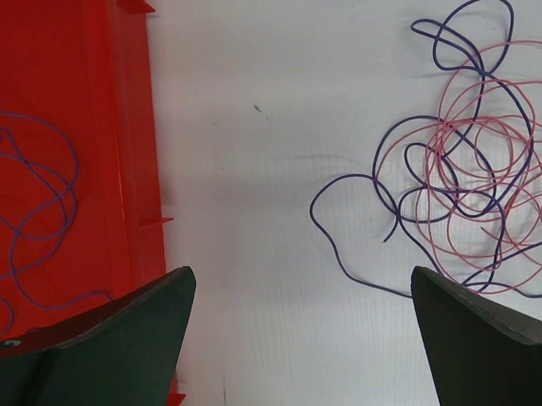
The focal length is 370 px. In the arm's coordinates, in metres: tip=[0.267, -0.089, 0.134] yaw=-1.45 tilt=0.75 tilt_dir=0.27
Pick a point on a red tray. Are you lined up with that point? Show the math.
Red tray: at (74, 73)
Spot straight below the gripper: (314, 237)
Offset right in the picture ≈ -0.182 m
Offset up in the picture ≈ 0.124 m
Picture right, in the arm's axes = (cos(yaw), sin(yaw)) = (cos(-1.45), sin(-1.45)) = (0.121, -0.993)
Picture up, in the arm's axes = (-sin(yaw), cos(yaw)) = (0.993, 0.121)
Move = offset right · picture right + offset up · picture up = -0.182 · (0.121, -0.993) + 0.124 · (0.993, 0.121) = (0.101, 0.196) m
Goal = tip + move = (0.267, -0.089) + (0.101, 0.196) = (0.368, 0.107) m
Distance to move = √(0.101² + 0.196²) = 0.220 m
Lined up (within 0.02 m)? 0.220 ≥ 0.02, so no
